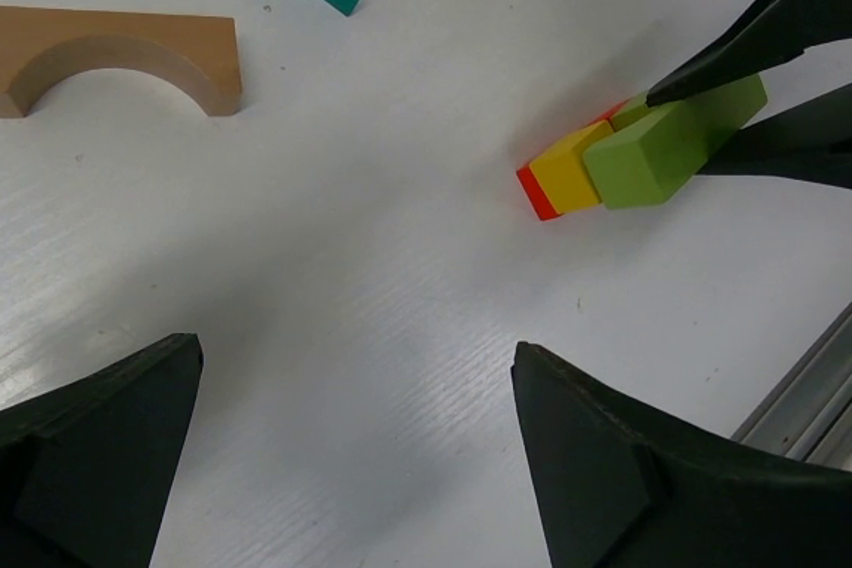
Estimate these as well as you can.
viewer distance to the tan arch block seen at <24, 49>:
16cm.
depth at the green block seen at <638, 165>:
20cm.
